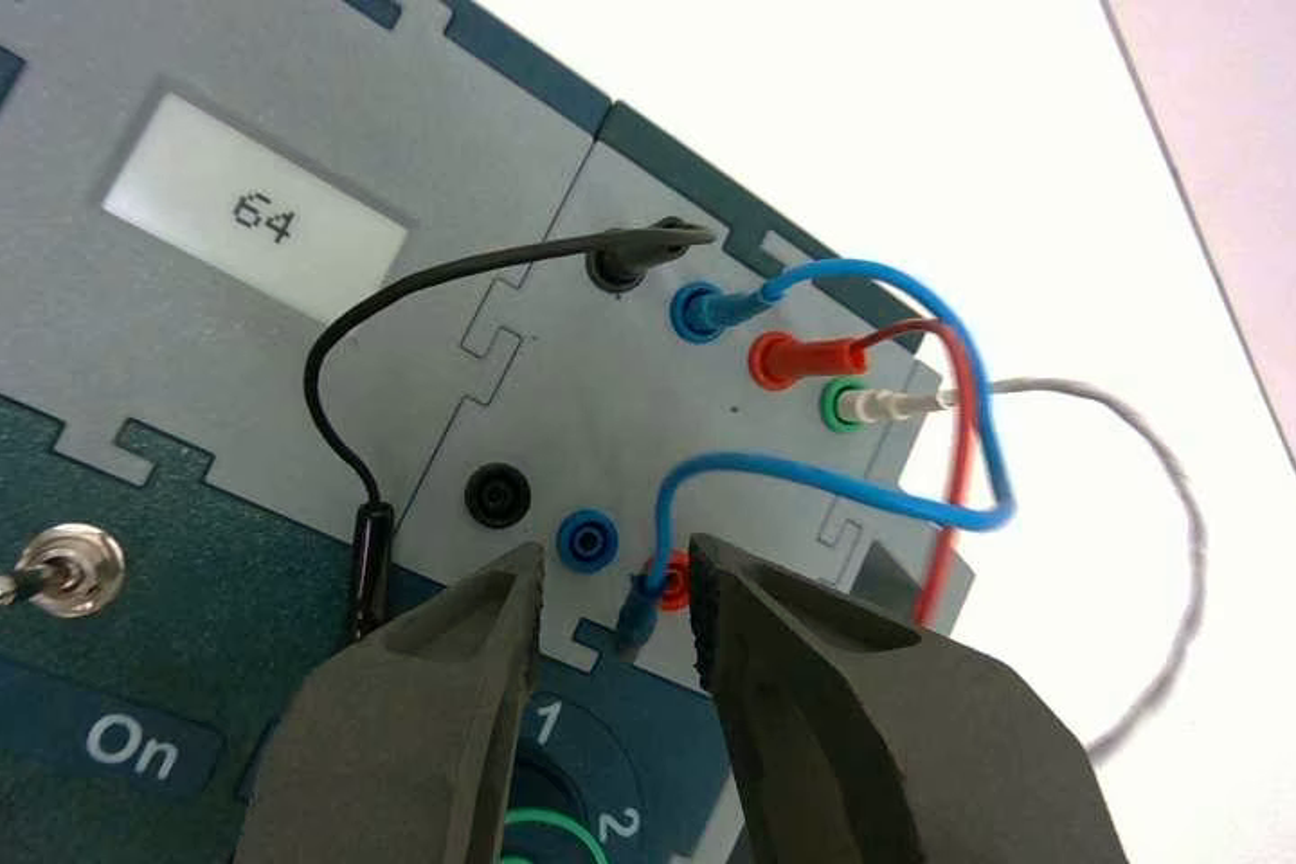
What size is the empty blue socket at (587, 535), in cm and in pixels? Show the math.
Actual size ~ 1.5 cm
Edges: (587, 508), (587, 573)
Apparent size = 573 - 508 = 65 px
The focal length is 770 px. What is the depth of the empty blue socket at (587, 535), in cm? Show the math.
Distance = focal length * actual size / apparent size = 770 * 1.5 / 65 = 17.8 cm
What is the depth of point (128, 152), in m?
0.138
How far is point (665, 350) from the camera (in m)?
0.174
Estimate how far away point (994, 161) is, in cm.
29.1
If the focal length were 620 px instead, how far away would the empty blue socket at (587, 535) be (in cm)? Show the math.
Distance = focal length * actual size / apparent size = 620 * 1.5 / 65 = 14.3 cm
